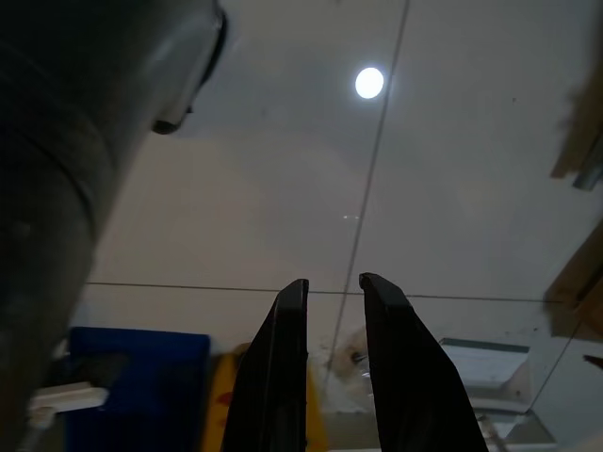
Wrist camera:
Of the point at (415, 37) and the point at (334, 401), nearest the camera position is the point at (415, 37).
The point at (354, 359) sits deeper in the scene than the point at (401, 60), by 19.9 cm.
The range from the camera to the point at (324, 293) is 72.1 cm.
